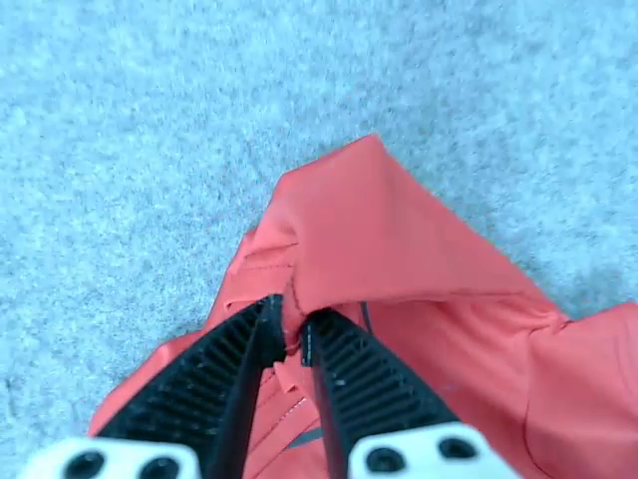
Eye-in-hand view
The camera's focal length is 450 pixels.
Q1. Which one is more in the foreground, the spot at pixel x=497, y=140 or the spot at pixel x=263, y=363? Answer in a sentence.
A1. In the comparison between the spot at pixel x=497, y=140 and the spot at pixel x=263, y=363, the closer to the camera is the spot at pixel x=263, y=363.

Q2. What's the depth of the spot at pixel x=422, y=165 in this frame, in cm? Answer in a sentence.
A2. From the lens, the spot at pixel x=422, y=165 is about 23.6 centimetres away.

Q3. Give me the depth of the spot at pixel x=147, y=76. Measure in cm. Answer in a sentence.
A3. The camera is separated from the spot at pixel x=147, y=76 by 22.7 centimetres.

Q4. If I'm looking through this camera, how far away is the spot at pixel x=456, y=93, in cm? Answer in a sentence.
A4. The spot at pixel x=456, y=93 sits 24.0 centimetres from the camera.

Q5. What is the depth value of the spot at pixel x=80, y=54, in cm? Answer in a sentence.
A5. The distance from the camera to the spot at pixel x=80, y=54 is 22.5 centimetres.

